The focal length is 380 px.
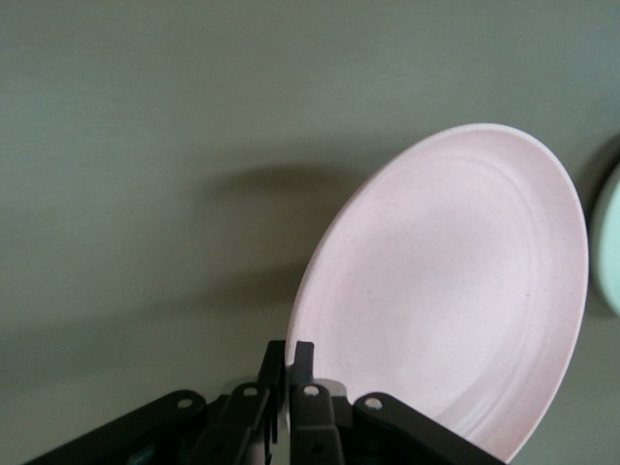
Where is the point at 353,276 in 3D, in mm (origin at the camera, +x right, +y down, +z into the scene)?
(19, 19, 178)

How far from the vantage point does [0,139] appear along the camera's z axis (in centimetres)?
20.3

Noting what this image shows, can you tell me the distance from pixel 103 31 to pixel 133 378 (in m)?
0.213

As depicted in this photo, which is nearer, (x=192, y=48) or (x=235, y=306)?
(x=192, y=48)

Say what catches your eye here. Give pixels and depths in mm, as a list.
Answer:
- pale pink plate [455,292]: 208 mm

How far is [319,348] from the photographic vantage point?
0.173 m

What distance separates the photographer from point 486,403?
0.224 m

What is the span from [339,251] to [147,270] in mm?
136

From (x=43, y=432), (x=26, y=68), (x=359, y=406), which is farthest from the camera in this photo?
(x=43, y=432)

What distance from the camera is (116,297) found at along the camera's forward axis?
23.5cm

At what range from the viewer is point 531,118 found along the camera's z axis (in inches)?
12.18

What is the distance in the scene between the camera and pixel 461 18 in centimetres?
27.3

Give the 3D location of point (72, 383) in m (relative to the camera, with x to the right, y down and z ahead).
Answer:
(-0.153, 0.093, 0.237)

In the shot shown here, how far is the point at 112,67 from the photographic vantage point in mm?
213

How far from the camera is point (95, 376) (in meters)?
0.240

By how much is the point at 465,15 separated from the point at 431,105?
0.227 ft

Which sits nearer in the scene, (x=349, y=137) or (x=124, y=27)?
(x=124, y=27)

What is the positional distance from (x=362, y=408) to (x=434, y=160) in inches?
4.61
